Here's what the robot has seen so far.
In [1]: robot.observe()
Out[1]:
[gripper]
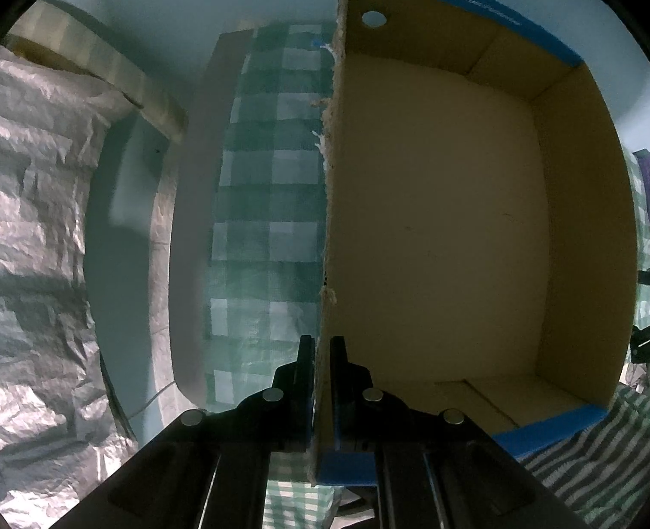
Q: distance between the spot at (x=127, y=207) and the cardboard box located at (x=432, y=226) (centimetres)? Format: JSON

{"answer_cm": 49.1}

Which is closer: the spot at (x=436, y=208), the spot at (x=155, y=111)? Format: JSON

{"answer": "spot at (x=436, y=208)"}

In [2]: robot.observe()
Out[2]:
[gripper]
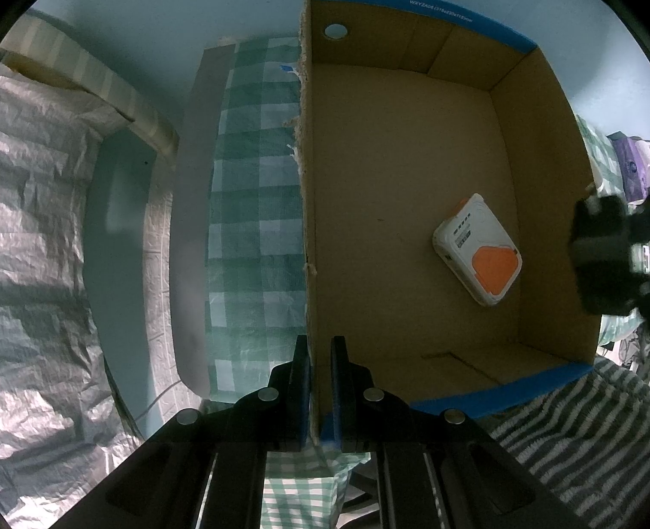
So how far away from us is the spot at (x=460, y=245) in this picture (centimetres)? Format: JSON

{"answer_cm": 19.4}

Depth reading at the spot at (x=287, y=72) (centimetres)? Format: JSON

{"answer_cm": 21.8}

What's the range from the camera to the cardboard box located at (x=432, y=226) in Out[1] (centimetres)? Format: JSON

{"answer_cm": 19.2}

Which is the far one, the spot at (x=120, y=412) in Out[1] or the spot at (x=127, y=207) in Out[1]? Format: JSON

{"answer": "spot at (x=127, y=207) in Out[1]"}

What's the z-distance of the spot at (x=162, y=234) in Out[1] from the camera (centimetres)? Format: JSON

{"answer_cm": 50.3}

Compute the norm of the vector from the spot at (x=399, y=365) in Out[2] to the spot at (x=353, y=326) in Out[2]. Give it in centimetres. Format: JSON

{"answer_cm": 5.0}

